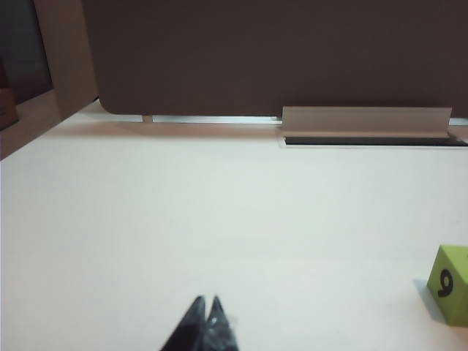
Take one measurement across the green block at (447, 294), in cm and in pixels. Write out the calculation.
Real size ≈ 6.7 cm
Edges: (447, 245), (447, 323)
Apparent size = 323 − 245 = 78 px
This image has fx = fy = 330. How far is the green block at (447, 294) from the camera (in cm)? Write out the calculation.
Distance from the camera = focal length × real size / apparent size = 330 × 6.7 / 78 = 28.3 cm
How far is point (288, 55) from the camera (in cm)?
71.6
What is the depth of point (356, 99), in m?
0.757
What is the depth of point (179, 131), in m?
0.753
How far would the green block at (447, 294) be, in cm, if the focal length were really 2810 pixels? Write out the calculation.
Distance from the camera = focal length × real size / apparent size = 2810 × 6.7 / 78 = 241.4 cm
